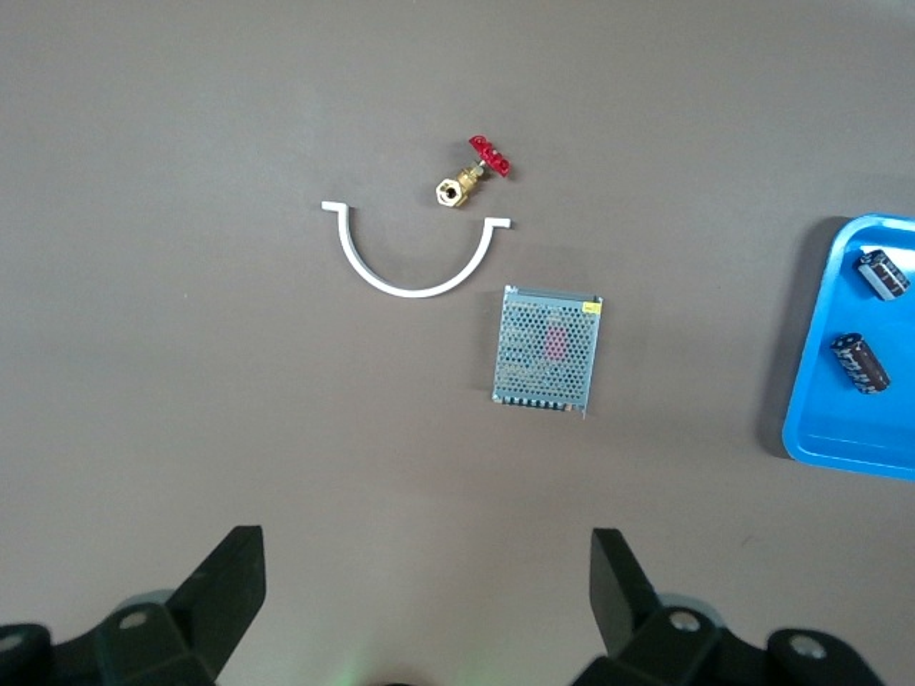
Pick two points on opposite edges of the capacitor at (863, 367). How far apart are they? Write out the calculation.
Actual size ≈ 6.9 cm
Opposite edges: (842, 336), (879, 392)
Apparent size = √((879 - 842)² + (392 - 336)²) = 67 px
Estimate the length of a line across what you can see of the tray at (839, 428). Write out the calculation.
Actual size ≈ 25.6 cm
Opposite edges: (848, 225), (848, 469)
Apparent size = 469 - 225 = 244 px
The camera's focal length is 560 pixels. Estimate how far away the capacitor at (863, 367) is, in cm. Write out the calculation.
Distance = focal length × actual size / apparent size = 560 × 6.9 / 67 = 57.7 cm
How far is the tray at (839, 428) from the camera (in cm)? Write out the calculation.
Distance = focal length × actual size / apparent size = 560 × 25.6 / 244 = 58.8 cm
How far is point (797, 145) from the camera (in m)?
0.56
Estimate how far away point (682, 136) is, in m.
0.56
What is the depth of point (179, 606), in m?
0.12
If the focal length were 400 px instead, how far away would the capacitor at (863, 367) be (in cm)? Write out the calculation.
Distance = focal length × actual size / apparent size = 400 × 6.9 / 67 = 41.2 cm
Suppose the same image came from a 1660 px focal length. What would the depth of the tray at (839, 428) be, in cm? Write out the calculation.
Distance = focal length × actual size / apparent size = 1660 × 25.6 / 244 = 174.2 cm
